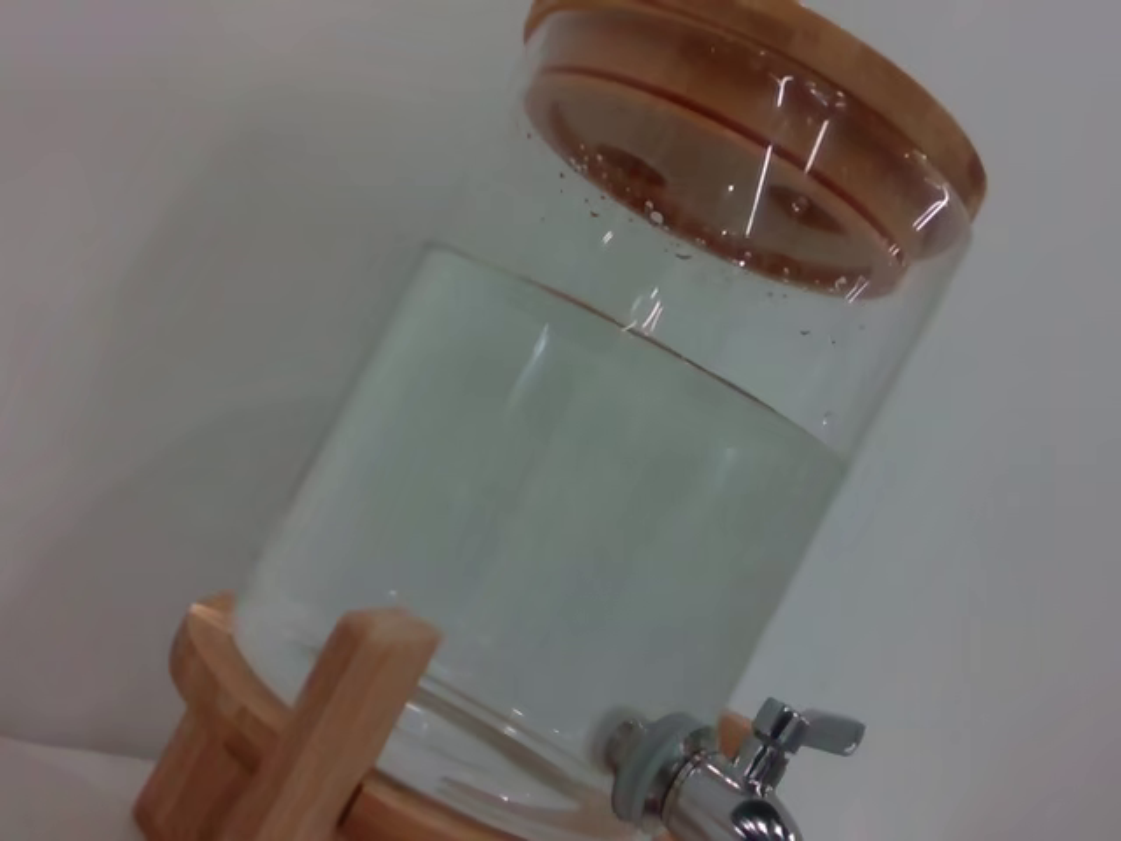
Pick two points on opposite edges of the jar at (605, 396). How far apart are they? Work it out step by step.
Physical size ≈ 13.0 cm
Edge pixels: (404, 297), (825, 505)
Size in pixels = √((825 − 404)² + (505 − 297)²) = 470 px
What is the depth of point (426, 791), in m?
0.26
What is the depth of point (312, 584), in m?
0.29
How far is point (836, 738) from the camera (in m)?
0.29
